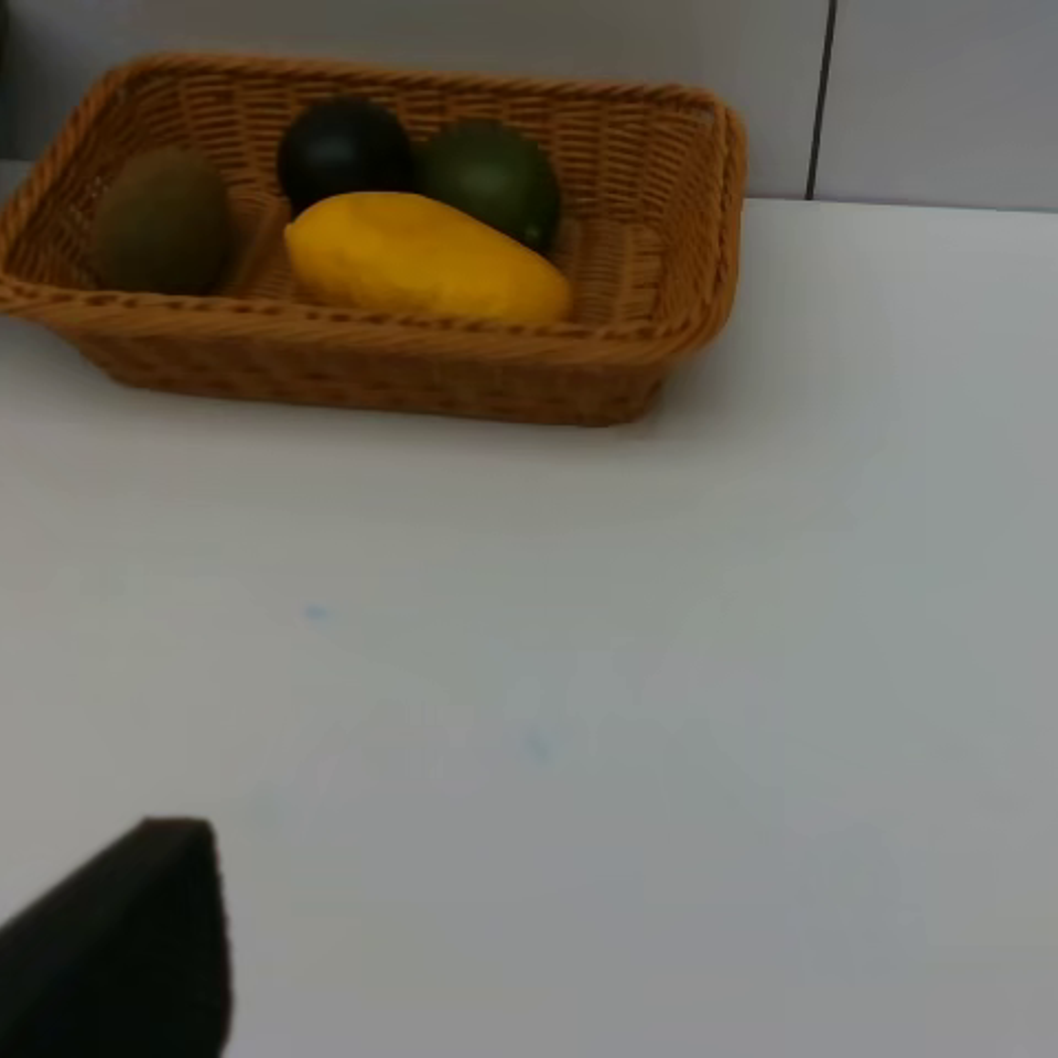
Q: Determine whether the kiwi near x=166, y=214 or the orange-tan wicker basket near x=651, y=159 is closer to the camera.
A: kiwi
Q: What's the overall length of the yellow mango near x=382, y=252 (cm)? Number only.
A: 11.0
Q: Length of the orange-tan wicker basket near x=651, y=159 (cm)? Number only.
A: 29.7
